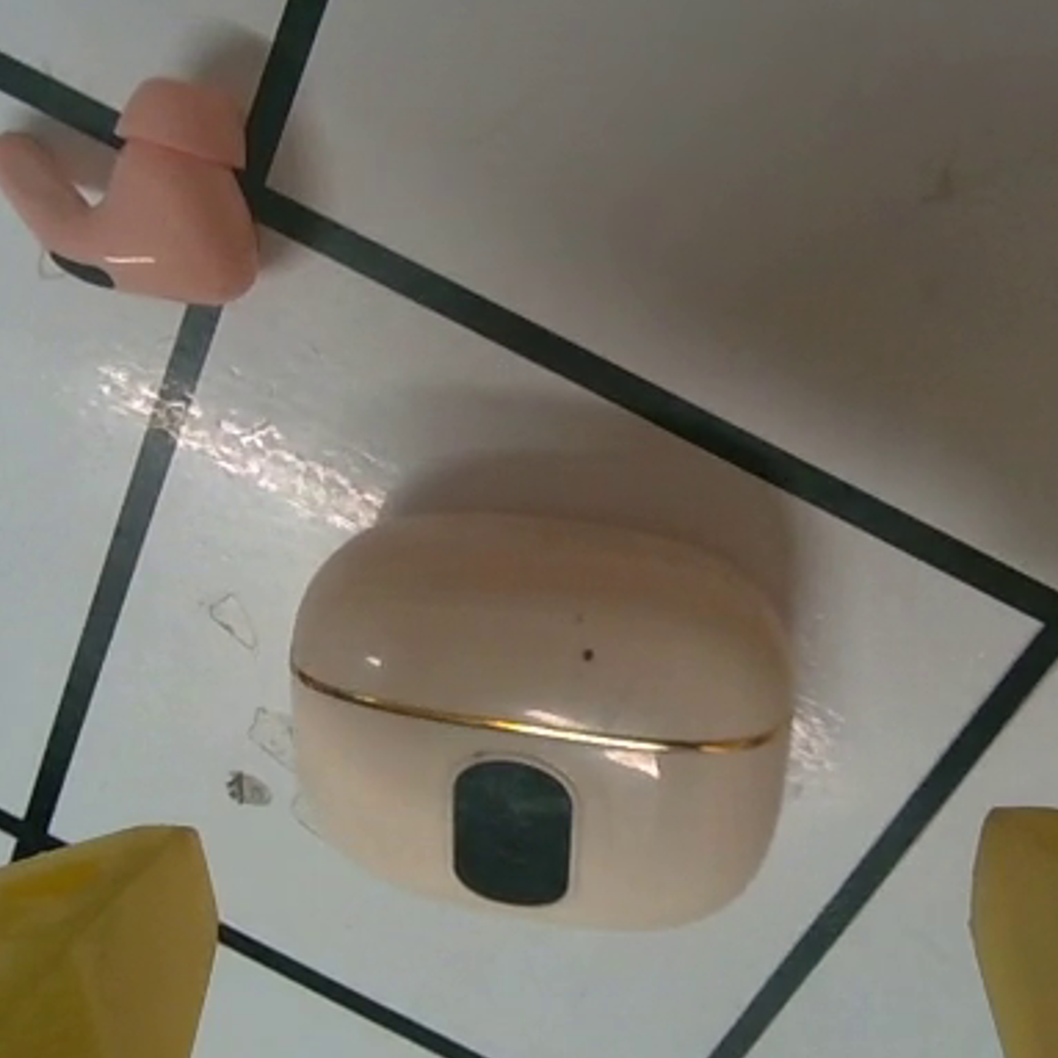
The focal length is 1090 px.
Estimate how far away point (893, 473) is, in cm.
11.5
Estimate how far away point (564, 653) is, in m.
0.11
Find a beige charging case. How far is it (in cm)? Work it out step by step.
Pixel: (542, 708)
Edges: (295, 688), (785, 750)
Size in pixels = √((785 − 295)² + (750 − 688)²) = 494 px
True size ≈ 5.1 cm
Distance from the camera = focal length × true size ÷ size in pixels = 1090 × 5.1 ÷ 494 = 11.3 cm
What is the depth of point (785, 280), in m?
0.11
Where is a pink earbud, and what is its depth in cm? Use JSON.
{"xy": [172, 233], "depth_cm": 10.7}
